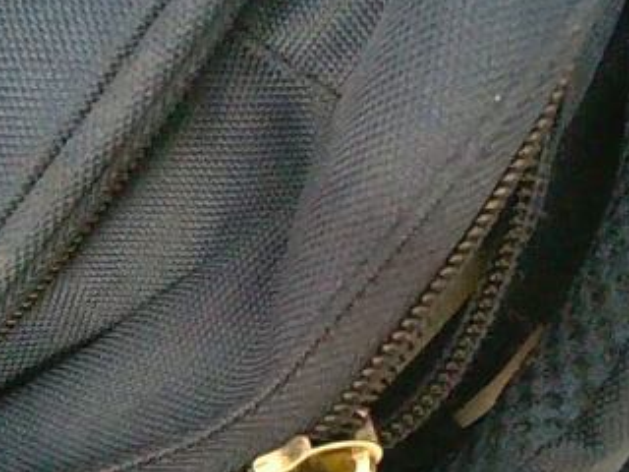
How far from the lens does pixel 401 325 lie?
91 mm

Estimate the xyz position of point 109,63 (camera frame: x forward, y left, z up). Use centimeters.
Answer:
(8.1, 2.1, 1.7)

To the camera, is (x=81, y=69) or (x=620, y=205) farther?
(x=620, y=205)

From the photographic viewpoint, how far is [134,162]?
88 millimetres

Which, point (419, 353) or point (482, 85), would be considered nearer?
point (482, 85)

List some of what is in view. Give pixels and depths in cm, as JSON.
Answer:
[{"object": "student bag", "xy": [183, 115], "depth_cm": 8.9}]

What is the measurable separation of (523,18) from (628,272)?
1.50 inches

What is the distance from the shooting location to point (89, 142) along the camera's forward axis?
83 millimetres

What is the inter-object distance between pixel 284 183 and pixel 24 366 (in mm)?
40

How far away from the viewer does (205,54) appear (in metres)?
0.084

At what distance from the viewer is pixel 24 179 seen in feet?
0.274

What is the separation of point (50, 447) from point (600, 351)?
72 mm

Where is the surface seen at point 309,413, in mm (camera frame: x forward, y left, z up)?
(91, 1, -21)

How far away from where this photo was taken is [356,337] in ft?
0.291

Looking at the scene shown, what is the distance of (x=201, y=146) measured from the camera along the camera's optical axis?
90 mm

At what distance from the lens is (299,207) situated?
0.299 ft

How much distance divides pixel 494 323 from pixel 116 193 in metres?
0.055
